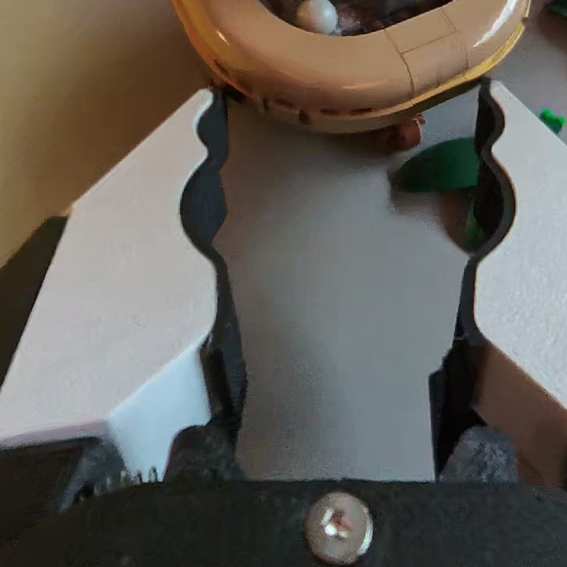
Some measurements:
Of the two, the spot at pixel (x=407, y=156) and the rounded tan pot at (x=411, y=55), the farther is the spot at pixel (x=407, y=156).
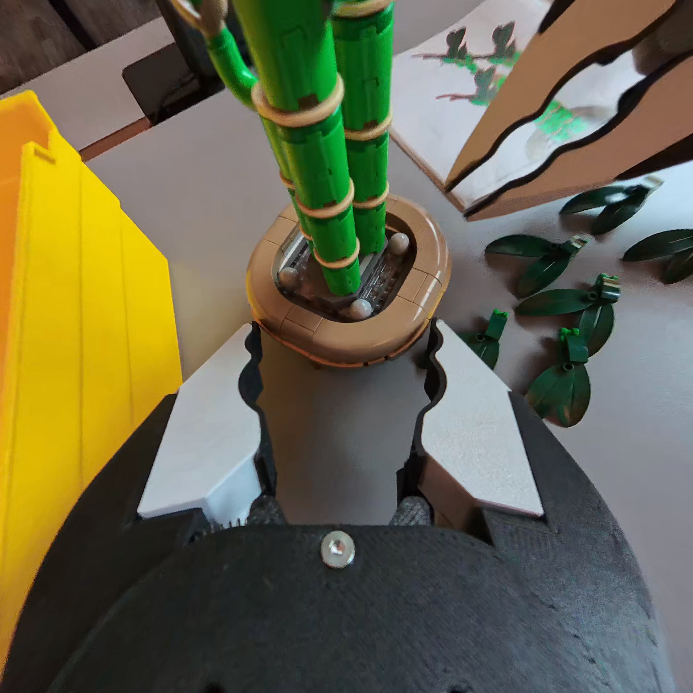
Of the two, the tan pot at (x=348, y=337) and the booklet at (x=423, y=112), the farther is the booklet.
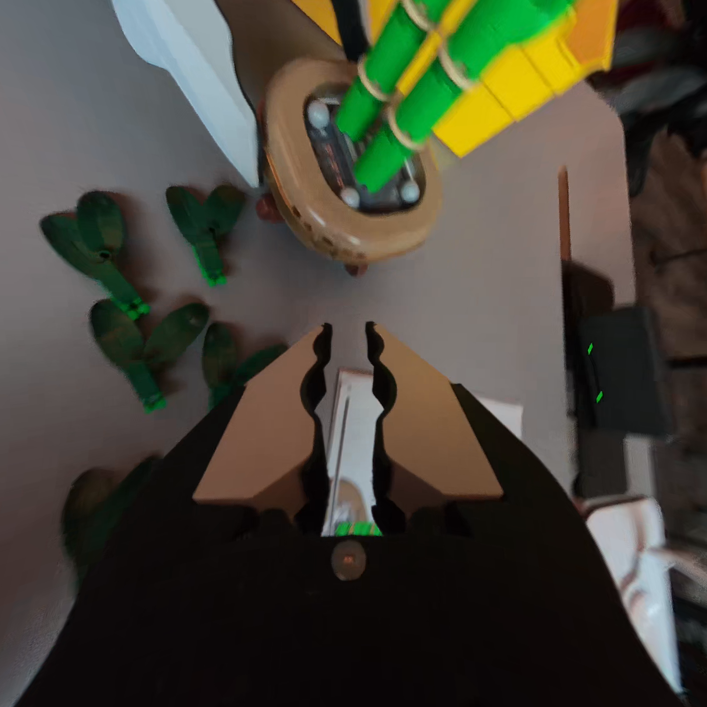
Of the two, the stalks at (x=411, y=116) and the booklet at (x=352, y=421), the farther is the booklet.
